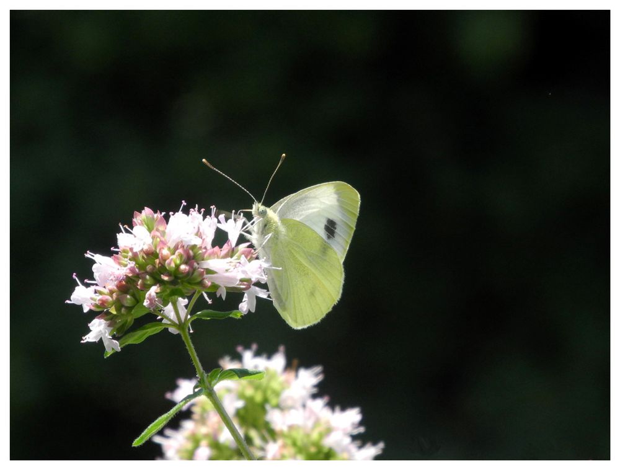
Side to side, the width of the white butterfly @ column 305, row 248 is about 2 cm.
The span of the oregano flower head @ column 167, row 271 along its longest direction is 3 cm.
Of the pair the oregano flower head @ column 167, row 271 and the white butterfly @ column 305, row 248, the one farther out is the white butterfly.
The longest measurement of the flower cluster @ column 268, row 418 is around 4 cm.
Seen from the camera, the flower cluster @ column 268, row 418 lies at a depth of 21 cm.
